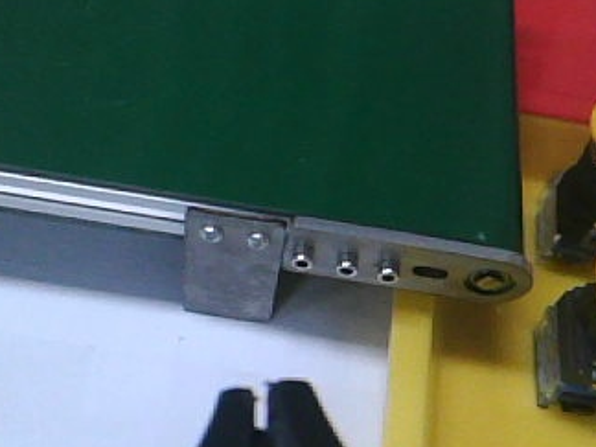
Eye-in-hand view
Between the spot at pixel [504, 311] and the spot at pixel [275, 206], the one more in the foreground is the spot at pixel [275, 206].
The camera is separated from the spot at pixel [208, 357] by 34cm.
Looking through the camera, the spot at pixel [68, 332] is about 33cm away.
The distance from the camera to the spot at pixel [144, 116] is 30cm.
In camera coordinates, the spot at pixel [420, 390] has a depth of 31cm.
